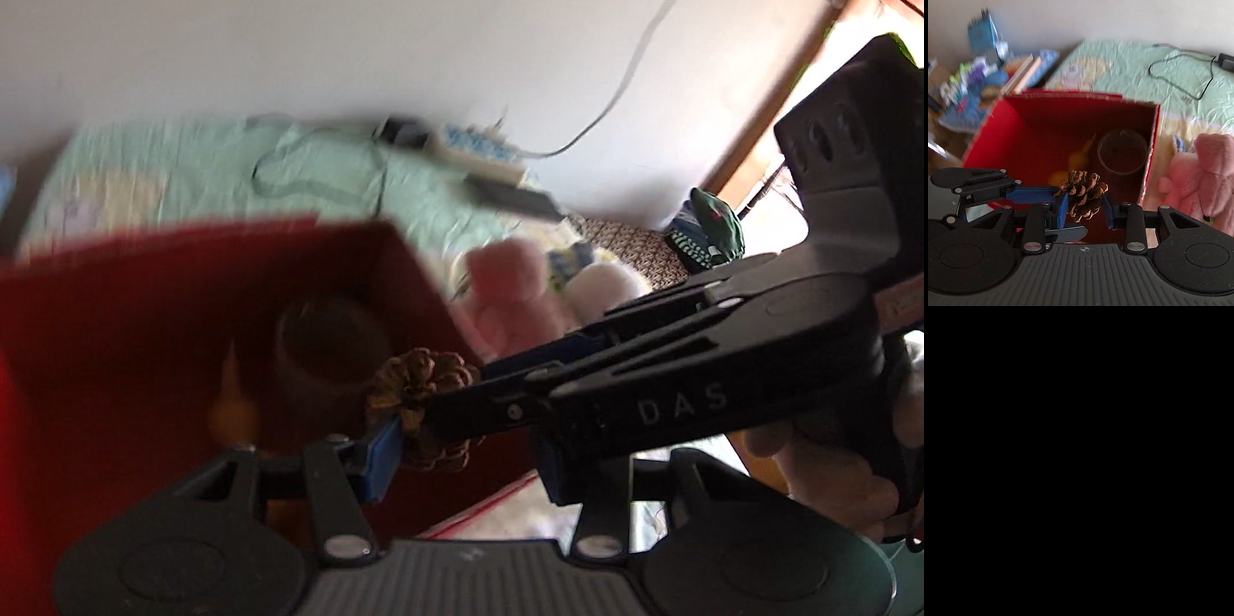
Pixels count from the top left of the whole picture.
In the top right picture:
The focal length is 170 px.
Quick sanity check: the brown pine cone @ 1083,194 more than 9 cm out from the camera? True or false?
True

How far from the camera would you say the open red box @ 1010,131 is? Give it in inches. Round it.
14

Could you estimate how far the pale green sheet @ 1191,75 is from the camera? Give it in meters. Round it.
0.36

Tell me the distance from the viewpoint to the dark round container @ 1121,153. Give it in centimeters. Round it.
32

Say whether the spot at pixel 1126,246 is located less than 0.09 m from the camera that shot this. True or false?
True

